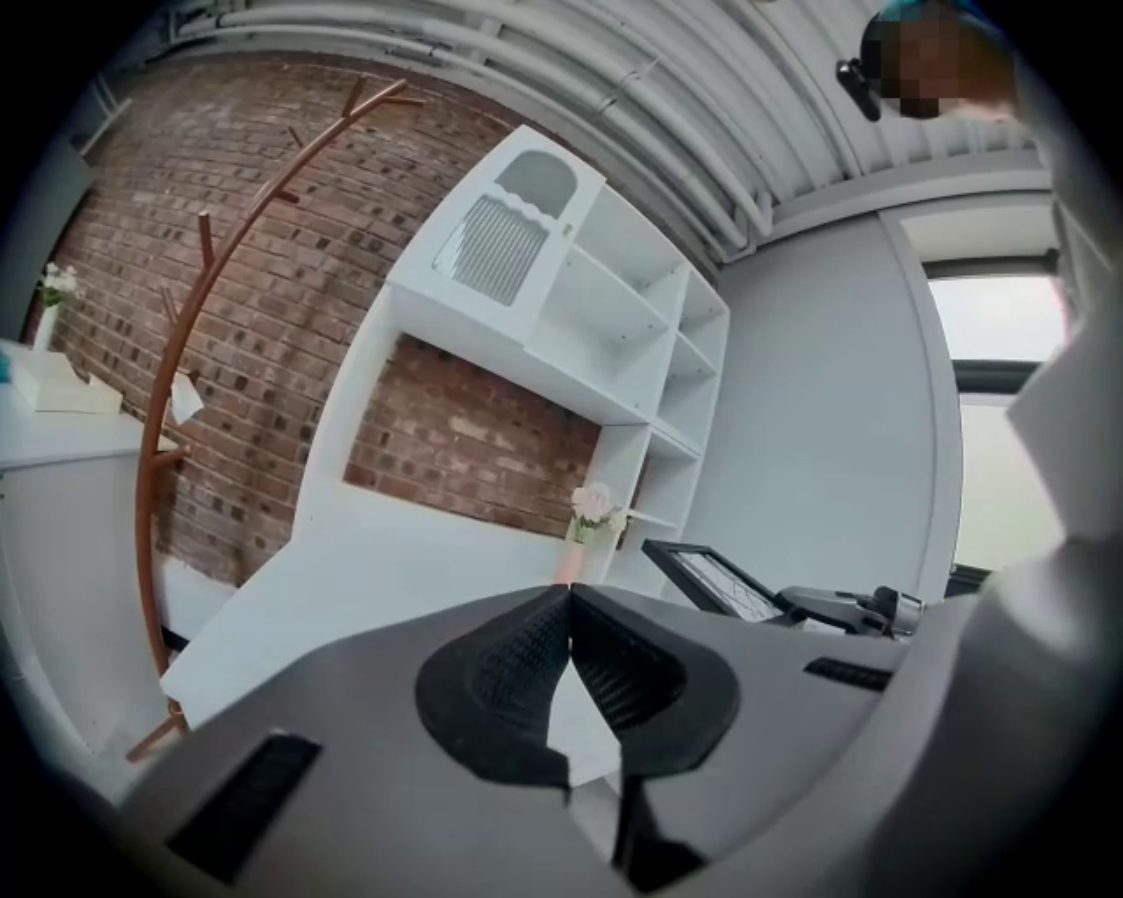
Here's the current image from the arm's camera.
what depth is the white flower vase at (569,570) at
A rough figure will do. 67 centimetres
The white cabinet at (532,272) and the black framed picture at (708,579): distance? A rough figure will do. 63 centimetres
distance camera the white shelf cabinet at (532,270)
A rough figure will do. 52 centimetres
